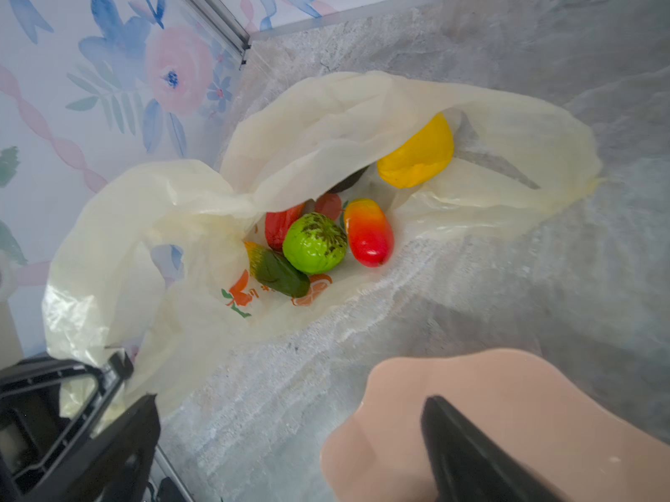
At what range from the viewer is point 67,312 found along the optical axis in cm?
12.4

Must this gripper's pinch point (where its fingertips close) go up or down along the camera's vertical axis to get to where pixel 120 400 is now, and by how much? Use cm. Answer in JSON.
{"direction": "down", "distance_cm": 2.7}

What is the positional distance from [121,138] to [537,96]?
56.4 centimetres

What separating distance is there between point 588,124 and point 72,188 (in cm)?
63.0

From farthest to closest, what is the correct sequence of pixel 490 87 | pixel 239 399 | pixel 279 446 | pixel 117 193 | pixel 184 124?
1. pixel 184 124
2. pixel 239 399
3. pixel 279 446
4. pixel 490 87
5. pixel 117 193

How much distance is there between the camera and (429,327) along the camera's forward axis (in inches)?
11.82

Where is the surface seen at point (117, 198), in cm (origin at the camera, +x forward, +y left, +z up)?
(13.8, 11.9, 2.7)

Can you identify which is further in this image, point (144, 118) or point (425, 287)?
point (144, 118)

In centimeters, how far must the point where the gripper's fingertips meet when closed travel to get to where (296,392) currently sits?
28.9

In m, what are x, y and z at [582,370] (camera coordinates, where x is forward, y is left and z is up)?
(0.248, -0.189, -0.087)

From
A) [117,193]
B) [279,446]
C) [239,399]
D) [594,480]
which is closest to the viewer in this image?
[117,193]

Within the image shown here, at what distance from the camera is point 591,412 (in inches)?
8.13

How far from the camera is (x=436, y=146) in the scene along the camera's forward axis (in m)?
0.28

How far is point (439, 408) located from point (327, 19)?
0.53 m

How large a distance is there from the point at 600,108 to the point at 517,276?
0.15 metres

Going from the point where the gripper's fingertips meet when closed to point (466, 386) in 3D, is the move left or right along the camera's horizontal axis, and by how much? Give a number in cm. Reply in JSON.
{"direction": "right", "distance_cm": 11.8}

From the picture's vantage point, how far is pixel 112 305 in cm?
13.7

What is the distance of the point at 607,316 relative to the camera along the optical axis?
248 millimetres

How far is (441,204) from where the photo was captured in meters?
0.31

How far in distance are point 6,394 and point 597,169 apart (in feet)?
1.42

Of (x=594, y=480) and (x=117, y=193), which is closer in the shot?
(x=117, y=193)

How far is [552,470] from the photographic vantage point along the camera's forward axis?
0.24 m

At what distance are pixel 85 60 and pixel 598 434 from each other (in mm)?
673

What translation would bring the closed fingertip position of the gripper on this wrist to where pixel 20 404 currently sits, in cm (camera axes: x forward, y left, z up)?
(3.7, 15.9, -2.9)

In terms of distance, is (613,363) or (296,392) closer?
(613,363)

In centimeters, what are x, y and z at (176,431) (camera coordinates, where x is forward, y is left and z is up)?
(43.9, 26.6, -28.4)

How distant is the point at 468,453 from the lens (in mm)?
79
